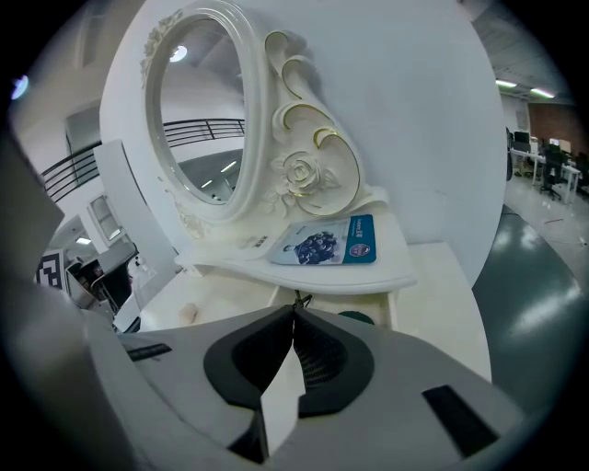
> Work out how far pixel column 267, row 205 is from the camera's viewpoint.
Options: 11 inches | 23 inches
11 inches
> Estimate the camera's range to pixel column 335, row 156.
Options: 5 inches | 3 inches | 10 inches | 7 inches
7 inches
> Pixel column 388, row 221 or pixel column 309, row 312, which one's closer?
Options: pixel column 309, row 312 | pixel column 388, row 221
pixel column 309, row 312
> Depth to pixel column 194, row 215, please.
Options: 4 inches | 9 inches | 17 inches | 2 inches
17 inches
